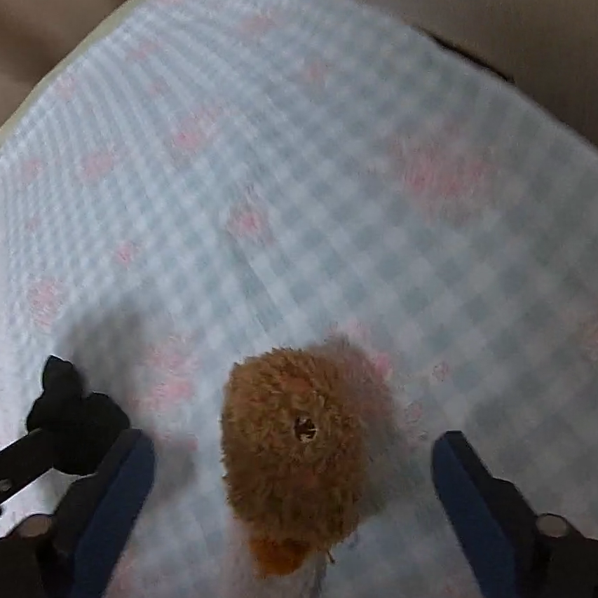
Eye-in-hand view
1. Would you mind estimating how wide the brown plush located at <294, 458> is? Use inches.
Side to side, the width of the brown plush located at <294, 458> is about 1.8 inches.
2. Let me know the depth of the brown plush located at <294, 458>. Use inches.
The estimated depth of the brown plush located at <294, 458> from the camera is 4.9 inches.
